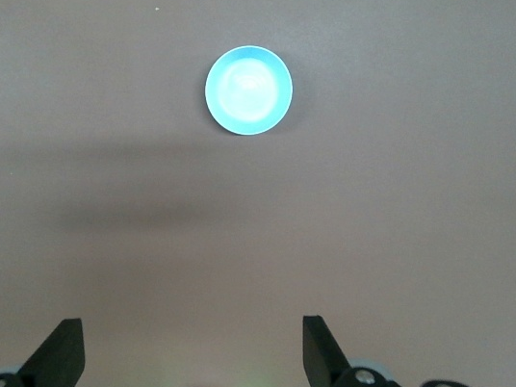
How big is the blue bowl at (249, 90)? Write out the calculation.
Physical size ≈ 12.4 cm
Edges: (209, 110), (288, 71)
Size in pixels = √((288 − 209)² + (110 − 71)²) = 88 px
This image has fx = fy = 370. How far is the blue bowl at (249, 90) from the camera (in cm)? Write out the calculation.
Distance = focal length × physical size / size in pixels = 370 × 12.4 / 88 = 52.1 cm
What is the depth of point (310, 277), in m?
0.617
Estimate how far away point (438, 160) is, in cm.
56.3
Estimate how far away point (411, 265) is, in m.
0.605
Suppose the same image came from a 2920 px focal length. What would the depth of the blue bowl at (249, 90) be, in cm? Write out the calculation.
Distance = focal length × physical size / size in pixels = 2920 × 12.4 / 88 = 411.5 cm
